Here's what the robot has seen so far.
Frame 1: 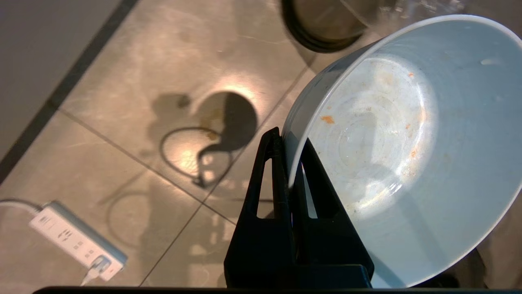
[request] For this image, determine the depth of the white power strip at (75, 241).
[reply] Close to 571 millimetres.
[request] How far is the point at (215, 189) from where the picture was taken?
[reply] Maybe 647 millimetres.
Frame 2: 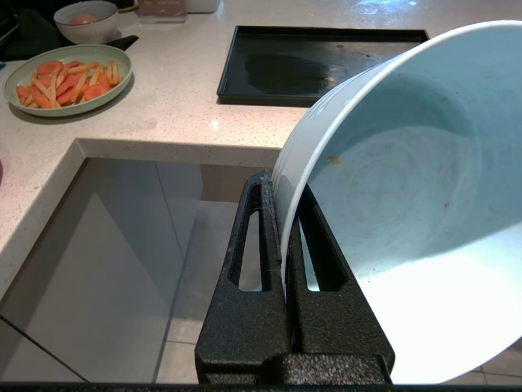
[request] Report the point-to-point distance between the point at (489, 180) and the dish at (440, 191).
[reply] roughly 26 millimetres
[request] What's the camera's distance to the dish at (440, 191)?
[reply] 219 millimetres from the camera.
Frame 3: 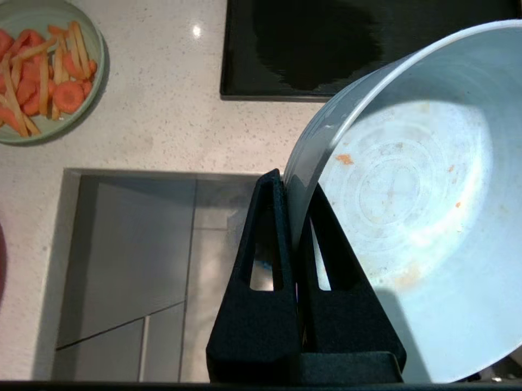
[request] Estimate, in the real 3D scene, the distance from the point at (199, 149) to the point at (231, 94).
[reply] They're about 75 millimetres apart.
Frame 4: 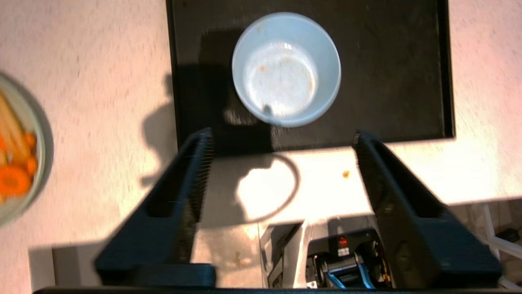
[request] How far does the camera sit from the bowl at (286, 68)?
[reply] It's 339 millimetres away.
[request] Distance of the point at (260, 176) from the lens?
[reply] The depth is 350 millimetres.
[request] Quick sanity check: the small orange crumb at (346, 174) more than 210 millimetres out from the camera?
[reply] Yes.
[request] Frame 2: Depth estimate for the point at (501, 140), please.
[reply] I'd say 195 millimetres.
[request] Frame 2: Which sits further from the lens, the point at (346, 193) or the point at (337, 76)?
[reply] Probably the point at (337, 76).
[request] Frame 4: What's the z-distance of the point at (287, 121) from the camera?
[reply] About 299 millimetres.
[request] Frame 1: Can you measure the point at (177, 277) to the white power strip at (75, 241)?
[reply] Roughly 240 millimetres in a straight line.
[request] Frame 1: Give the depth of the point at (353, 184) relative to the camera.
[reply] Close to 184 millimetres.
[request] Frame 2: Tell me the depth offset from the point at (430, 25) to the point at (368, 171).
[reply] Something like -542 millimetres.
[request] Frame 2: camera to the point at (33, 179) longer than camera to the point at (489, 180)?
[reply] Yes.
